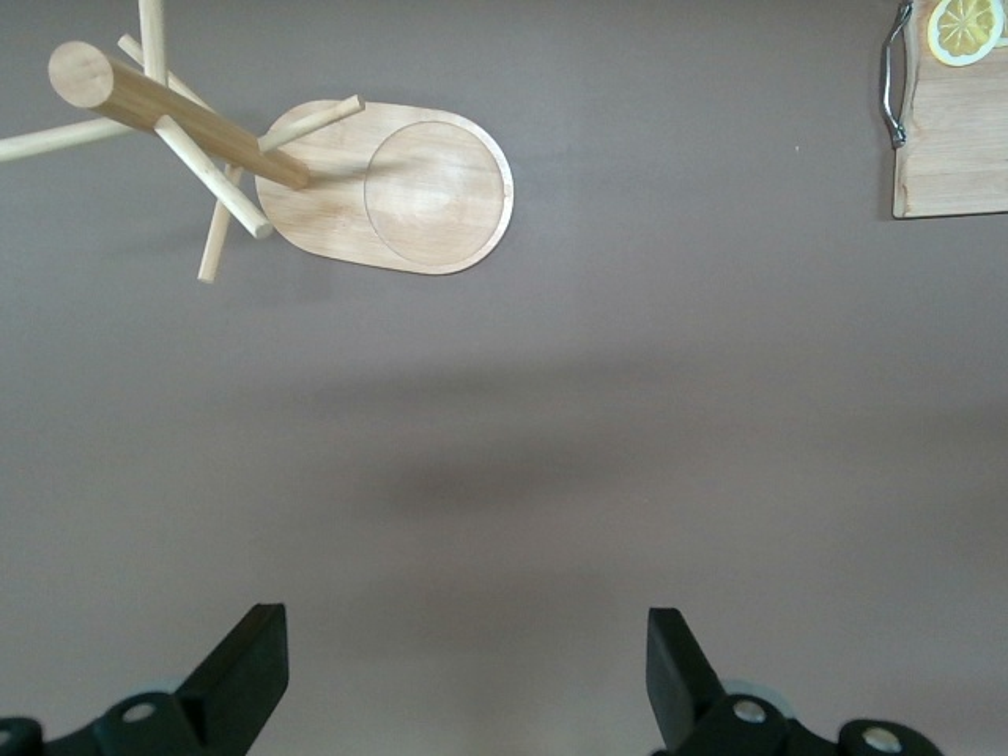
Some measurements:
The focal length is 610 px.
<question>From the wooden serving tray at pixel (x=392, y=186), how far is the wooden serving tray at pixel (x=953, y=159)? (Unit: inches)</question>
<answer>19.1</answer>
